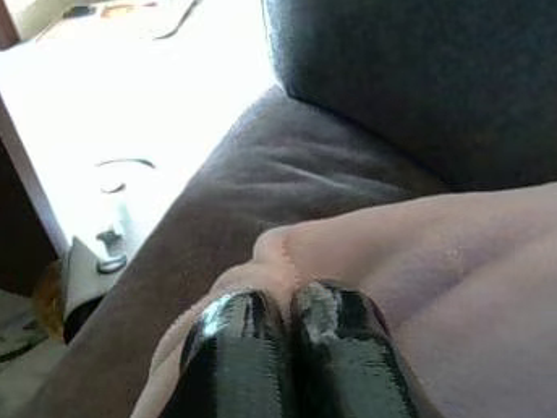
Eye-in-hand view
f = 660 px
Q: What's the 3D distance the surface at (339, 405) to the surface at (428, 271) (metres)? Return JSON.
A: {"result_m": 0.05}
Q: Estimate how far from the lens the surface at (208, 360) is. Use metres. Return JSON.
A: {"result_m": 0.07}
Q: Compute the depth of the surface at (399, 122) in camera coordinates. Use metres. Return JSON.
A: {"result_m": 0.53}
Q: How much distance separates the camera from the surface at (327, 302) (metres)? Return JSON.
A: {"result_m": 0.08}
